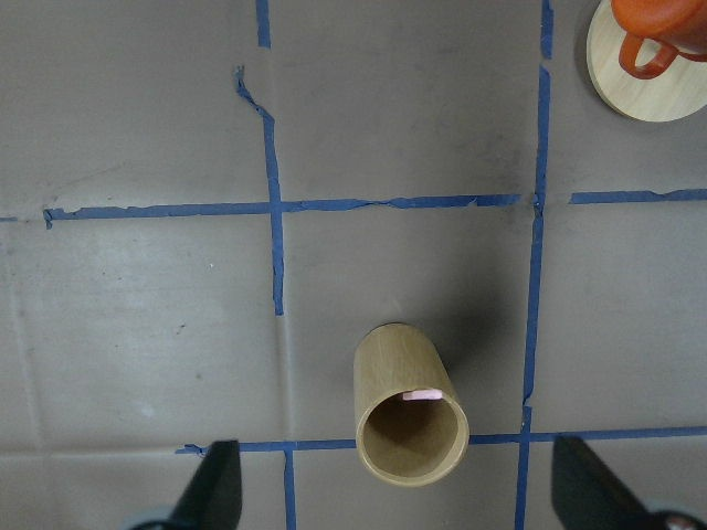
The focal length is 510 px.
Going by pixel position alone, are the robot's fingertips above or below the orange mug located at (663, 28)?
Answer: below
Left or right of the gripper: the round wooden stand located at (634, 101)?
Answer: right
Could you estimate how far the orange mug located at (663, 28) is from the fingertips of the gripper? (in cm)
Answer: 28.3
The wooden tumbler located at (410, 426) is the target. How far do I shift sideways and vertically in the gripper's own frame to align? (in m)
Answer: right by 0.034 and down by 0.107
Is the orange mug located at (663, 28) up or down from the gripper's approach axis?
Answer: up
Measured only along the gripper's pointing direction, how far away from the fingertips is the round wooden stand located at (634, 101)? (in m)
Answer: 0.286
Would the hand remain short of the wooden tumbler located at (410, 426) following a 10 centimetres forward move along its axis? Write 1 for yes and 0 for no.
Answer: 1
